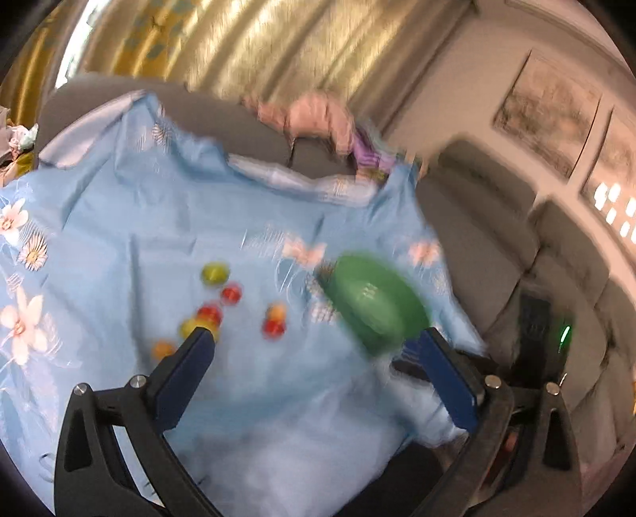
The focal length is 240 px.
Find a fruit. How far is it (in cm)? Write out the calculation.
Location: (215, 273)
Edges: (215, 261), (215, 286)
Size in the image = 286 - 261 = 25 px
Actual size ≈ 3.5 cm
Distance = focal length × actual size / size in the image = 240 × 3.5 / 25 = 33.6 cm
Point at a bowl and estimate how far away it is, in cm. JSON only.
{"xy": [376, 307], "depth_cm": 48.8}
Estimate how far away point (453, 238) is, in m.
0.875
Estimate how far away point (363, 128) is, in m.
0.791
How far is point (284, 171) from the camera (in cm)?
68.7
